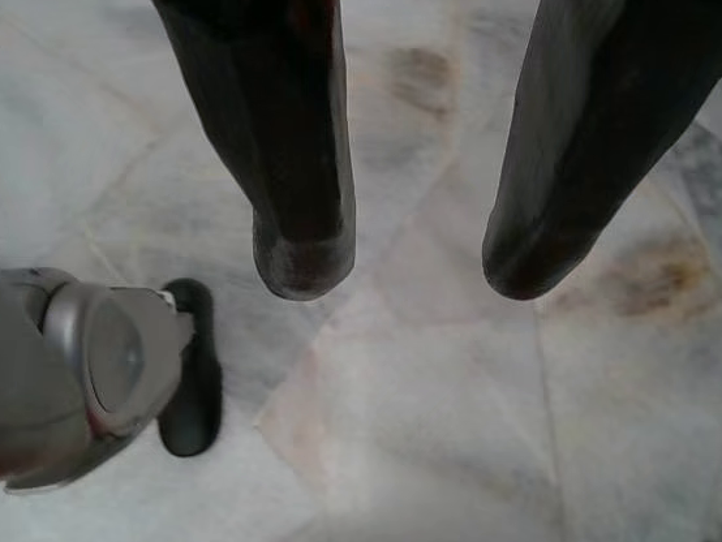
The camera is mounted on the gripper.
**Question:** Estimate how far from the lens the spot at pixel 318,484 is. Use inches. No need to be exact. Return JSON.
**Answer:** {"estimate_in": 22}

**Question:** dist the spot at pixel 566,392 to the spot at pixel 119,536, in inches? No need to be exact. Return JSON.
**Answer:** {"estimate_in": 20}

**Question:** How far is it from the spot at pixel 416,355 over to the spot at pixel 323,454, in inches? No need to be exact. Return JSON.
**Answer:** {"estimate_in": 6}

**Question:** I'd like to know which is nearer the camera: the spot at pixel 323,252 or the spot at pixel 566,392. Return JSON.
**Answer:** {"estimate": "spot at pixel 323,252"}

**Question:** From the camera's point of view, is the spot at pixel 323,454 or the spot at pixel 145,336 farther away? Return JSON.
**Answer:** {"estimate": "spot at pixel 323,454"}

